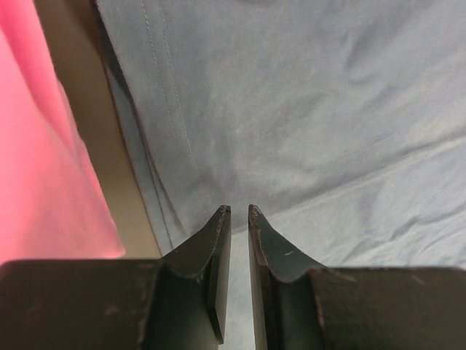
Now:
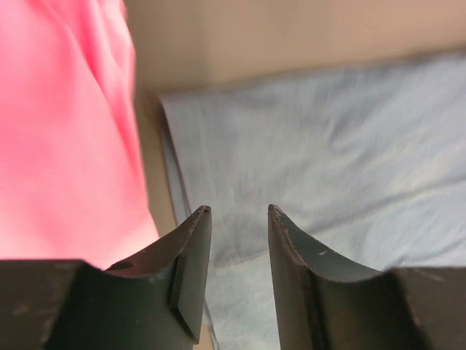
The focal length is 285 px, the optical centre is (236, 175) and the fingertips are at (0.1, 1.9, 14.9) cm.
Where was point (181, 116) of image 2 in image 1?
[127, 14]
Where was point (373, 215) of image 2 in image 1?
[387, 171]
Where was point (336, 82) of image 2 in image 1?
out of view
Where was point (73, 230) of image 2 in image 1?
out of view
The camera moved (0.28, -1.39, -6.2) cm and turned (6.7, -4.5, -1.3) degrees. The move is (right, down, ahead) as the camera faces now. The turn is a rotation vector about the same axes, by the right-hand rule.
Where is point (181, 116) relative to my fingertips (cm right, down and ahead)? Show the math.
Same point in image 1: (127, 14)
Lens distortion: small
With the camera's turn undone = (127, 14) rotated by (-6.7, 4.5, 1.3) degrees = (160, 57)
Parallax in y = 57 - 116 = -59 px
Pixels from centre = 57 - 175 = -118 px
Depth = (focal length · move down - pixels from centre · move ahead) / parallax = (285 · (-1.39) - (-118) · (-6.2)) / (-59) = (-396.15 - 731.6) / (-59) = -1127.75 / (-59) = 19.1 cm
Right of the camera = (x - centre x) · depth / focal length = (181 - 236) · 19.1 / 285 = -3.7 cm
Down from the camera = (y - centre y) · depth / focal length = (116 - 175) · 19.1 / 285 = -4.0 cm
Offset = (right, down, depth) - fingertips = (-3.7, -4.0, 19.1) - (0.1, 1.9, 14.9) = (-3.8, -5.9, 4.2) cm
Is that point where the fingertips would close? no
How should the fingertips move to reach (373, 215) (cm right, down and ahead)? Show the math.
Same point in image 1: (387, 171)
Lens distortion: small
With the camera's turn undone = (387, 171) rotated by (-6.7, 4.5, 1.3) degrees = (418, 209)
Parallax in x = 418 - 373 = 45 px
Pixels from centre = 418 - 236 = 182 px
Depth = (focal length · move right - pixels from centre · move ahead) / parallax = (285 · 0.28 - 182 · (-6.2)) / 45 = (79.8 - (-1128.4)) / 45 = 1208.2 / 45 = 26.8 cm
Right of the camera = (x - centre x) · depth / focal length = (373 - 236) · 26.8 / 285 = 12.9 cm
Down from the camera = (y - centre y) · depth / focal length = (215 - 175) · 26.8 / 285 = 3.8 cm
Offset = (right, down, depth) - fingertips = (12.9, 3.8, 26.8) - (0.1, 1.9, 14.9) = (12.8, 1.9, 11.9) cm
Is that point where the fingertips would close? no
